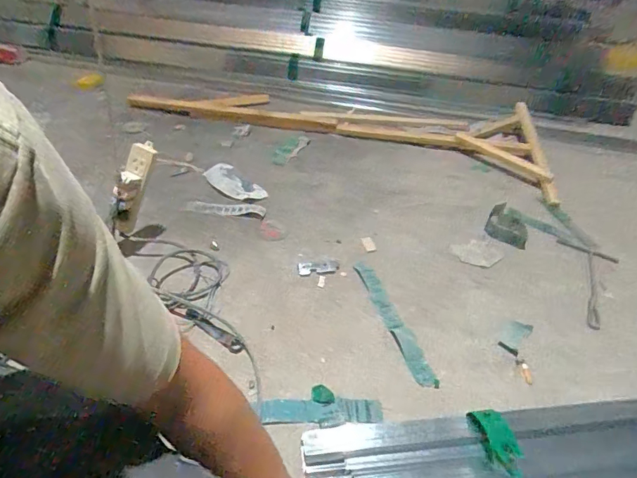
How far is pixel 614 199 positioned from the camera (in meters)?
1.43

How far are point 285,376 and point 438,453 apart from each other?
285 millimetres

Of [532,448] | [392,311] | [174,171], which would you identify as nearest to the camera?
[532,448]

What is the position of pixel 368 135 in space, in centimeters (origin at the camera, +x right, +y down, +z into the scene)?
(18.0, -37.2, 148.7)

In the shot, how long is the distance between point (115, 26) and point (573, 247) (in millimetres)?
1960

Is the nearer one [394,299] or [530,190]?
[394,299]

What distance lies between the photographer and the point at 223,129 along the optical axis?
1457 millimetres

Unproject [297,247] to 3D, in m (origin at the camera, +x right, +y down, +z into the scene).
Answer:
(-0.054, 0.020, 1.039)

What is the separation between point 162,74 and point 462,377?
1662mm

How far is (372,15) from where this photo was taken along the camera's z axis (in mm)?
2113

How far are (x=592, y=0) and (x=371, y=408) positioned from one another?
2.46 metres

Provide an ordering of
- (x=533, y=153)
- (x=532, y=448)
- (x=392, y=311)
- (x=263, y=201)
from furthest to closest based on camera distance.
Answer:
(x=533, y=153) > (x=263, y=201) > (x=392, y=311) > (x=532, y=448)

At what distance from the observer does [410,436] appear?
2.198 ft

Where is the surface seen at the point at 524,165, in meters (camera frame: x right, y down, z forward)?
(0.675, -0.240, 1.354)

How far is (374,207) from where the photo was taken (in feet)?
3.91

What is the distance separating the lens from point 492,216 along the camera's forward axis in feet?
3.84

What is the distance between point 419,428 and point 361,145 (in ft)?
3.40

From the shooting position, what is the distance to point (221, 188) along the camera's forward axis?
1.18 m

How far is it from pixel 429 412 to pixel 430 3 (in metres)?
1.95

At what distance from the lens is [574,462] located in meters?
0.65

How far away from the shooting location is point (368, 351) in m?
0.81

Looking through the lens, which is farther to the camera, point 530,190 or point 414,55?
point 414,55

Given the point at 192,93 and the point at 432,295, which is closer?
the point at 432,295
